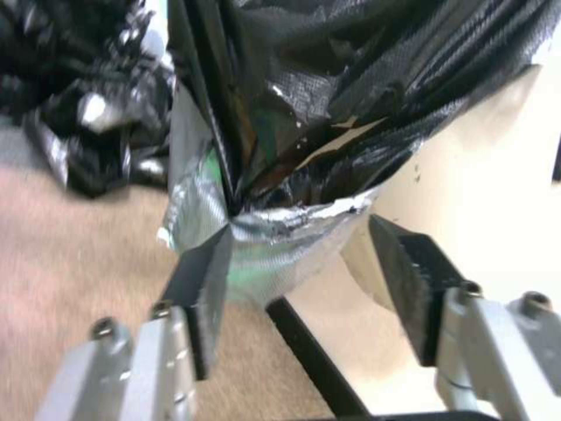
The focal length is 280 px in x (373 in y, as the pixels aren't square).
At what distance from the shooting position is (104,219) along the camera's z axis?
1.953 feet

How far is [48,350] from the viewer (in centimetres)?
36.6

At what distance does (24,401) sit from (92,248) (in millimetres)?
242

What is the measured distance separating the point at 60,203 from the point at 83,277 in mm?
183

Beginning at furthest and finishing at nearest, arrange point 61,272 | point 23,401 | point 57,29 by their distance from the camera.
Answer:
1. point 57,29
2. point 61,272
3. point 23,401

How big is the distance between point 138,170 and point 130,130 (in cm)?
7.8

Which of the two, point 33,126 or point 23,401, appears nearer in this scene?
point 23,401

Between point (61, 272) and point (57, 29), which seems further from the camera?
point (57, 29)

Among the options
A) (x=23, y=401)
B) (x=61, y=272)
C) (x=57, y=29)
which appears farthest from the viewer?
(x=57, y=29)

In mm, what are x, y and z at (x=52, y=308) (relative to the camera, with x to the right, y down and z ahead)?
(-328, 105, 409)

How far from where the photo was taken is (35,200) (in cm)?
55.0

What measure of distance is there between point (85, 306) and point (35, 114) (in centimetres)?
46.7

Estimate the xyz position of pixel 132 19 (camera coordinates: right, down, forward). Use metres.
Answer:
(-0.395, -0.387, 0.762)

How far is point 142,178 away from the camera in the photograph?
735 mm

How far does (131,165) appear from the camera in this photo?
2.202 feet

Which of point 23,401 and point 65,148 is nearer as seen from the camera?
point 23,401

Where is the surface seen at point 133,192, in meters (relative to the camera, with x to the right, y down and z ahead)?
(-0.366, -0.035, 0.712)

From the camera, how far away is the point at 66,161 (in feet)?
1.97

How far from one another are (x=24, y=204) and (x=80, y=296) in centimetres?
21.8

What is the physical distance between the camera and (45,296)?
0.42 m

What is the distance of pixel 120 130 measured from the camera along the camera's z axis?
63.2 centimetres

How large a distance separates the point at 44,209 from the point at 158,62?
391mm

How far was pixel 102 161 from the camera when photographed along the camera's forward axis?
0.61 metres
